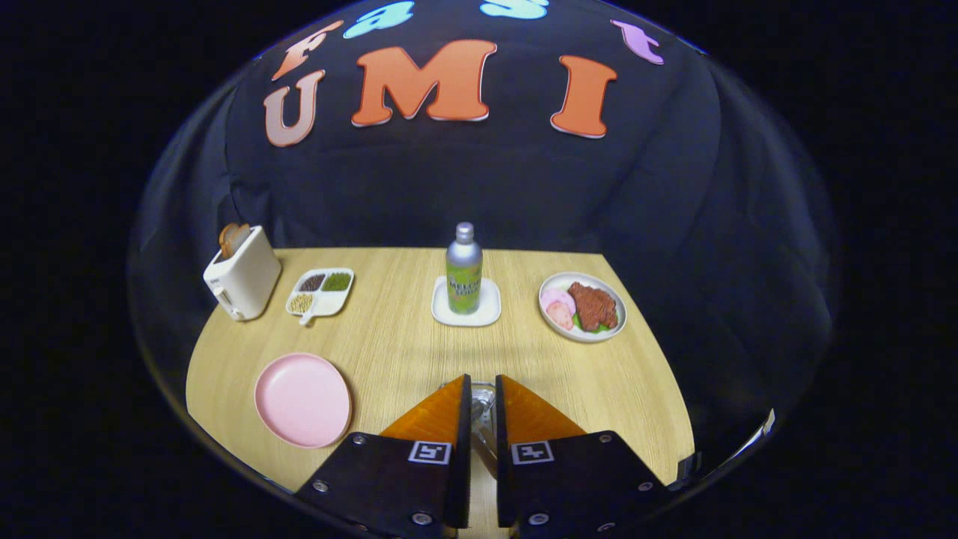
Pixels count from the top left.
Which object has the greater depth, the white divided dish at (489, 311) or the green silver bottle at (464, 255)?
The white divided dish, by depth.
